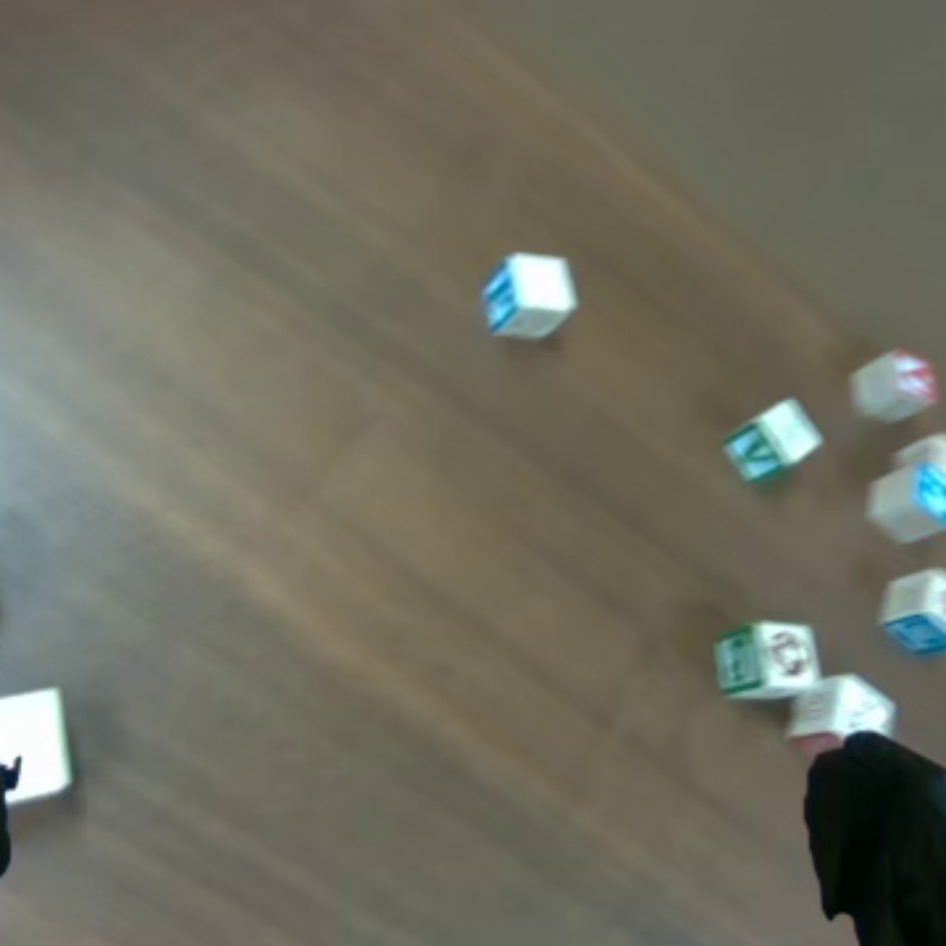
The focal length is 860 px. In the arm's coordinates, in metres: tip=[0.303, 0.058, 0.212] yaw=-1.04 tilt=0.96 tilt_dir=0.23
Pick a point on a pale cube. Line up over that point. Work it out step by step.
Pale cube: at (524, 298)
Spot straight below the gripper: (159, 842)
Error right in the picture ~ 0.132 m
Error up in the picture ~ 0.241 m
Picture right, in the arm's axes = (cos(yaw), sin(yaw)) = (cos(-1.04), sin(-1.04)) = (0.506, -0.862)
Picture up, in the arm's axes = (-sin(yaw), cos(yaw)) = (0.862, 0.506)
Move = error right * picture right + error up * picture up = 0.132 * (0.506, -0.862) + 0.241 * (0.862, 0.506) = (0.275, 0.008) m
Goal = tip + move = (0.303, 0.058) + (0.275, 0.008) = (0.578, 0.066) m
Distance to move = sqrt(0.275**2 + 0.008**2) = 0.275 m
Lined up already (within 0.02 m)? 0.275 >= 0.02, so no
